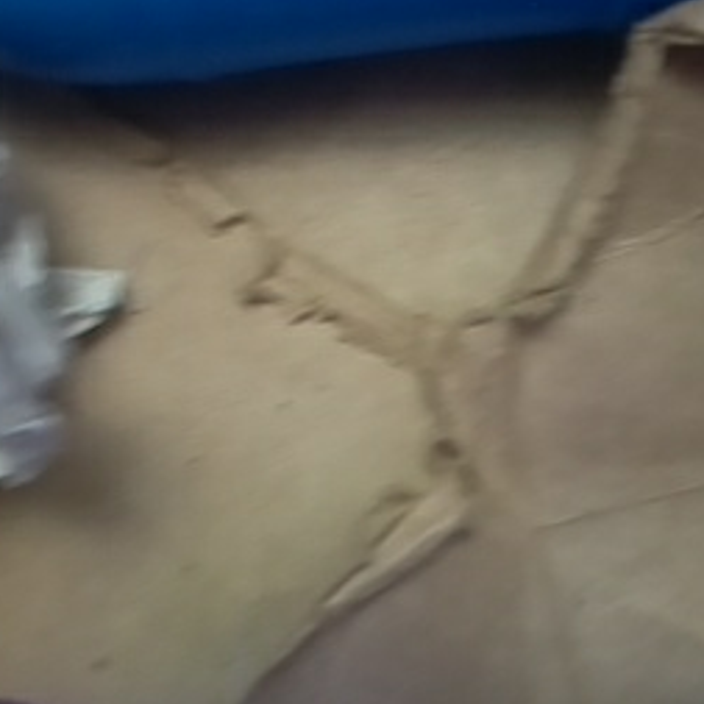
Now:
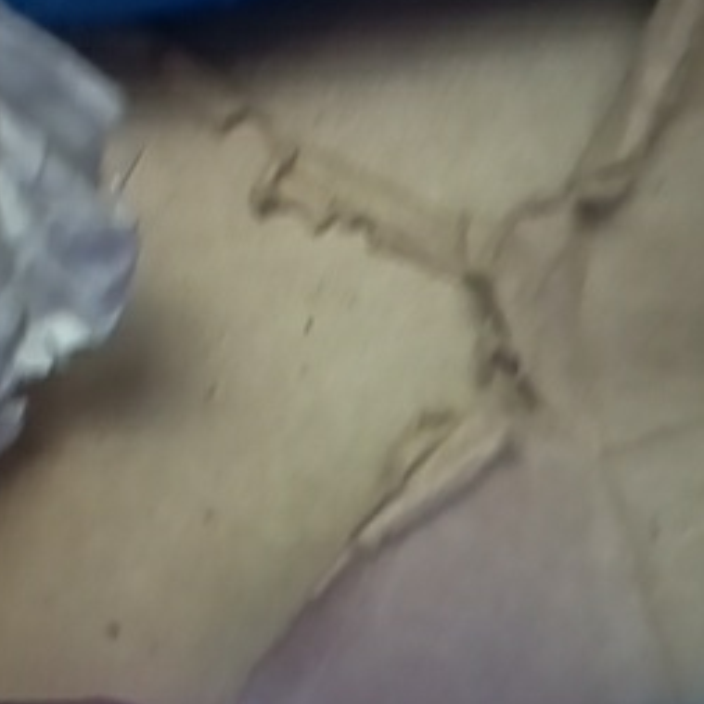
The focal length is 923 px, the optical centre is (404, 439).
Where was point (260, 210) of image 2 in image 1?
[248, 303]
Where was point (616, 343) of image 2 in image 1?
[550, 436]
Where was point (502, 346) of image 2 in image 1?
[445, 436]
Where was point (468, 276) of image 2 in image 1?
[424, 370]
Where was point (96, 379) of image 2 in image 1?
[85, 452]
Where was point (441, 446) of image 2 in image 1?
[404, 520]
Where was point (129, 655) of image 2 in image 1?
[115, 686]
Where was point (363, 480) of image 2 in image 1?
[324, 544]
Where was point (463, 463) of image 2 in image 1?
[411, 534]
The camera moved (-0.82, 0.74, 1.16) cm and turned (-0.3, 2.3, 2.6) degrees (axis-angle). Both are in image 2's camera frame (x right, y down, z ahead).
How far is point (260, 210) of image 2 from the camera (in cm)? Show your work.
Same point in image 1: (248, 303)
Lens distortion: small
Without the rotation = (248, 303) rotated by (0.3, -2.3, -2.6) degrees = (203, 305)
Shift in y = 305 − 210 = 95 px
Pixels from centre = 305 − 439 = -134 px
Depth = (focal length × move down − pixels from centre × move ahead) ÷ shift = (923 × 0.74 − (-134) × 1.16) ÷ 95 = (683.02 − (-155.44)) ÷ 95 = 838.46 ÷ 95 = 8.8 cm
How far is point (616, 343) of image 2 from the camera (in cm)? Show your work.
Same point in image 1: (550, 436)
Lens distortion: small
Without the rotation = (550, 436) rotated by (0.3, -2.3, -2.6) degrees = (512, 425)
Shift in x = 512 − 616 = -104 px
Pixels from centre = 512 − 404 = 108 px
Depth = (focal length × move right − pixels from centre × move ahead) ÷ shift = (923 × (-0.82) − 108 × 1.16) ÷ (-104) = (-756.86 − 125.28) ÷ (-104) = -882.14 ÷ (-104) = 8.5 cm
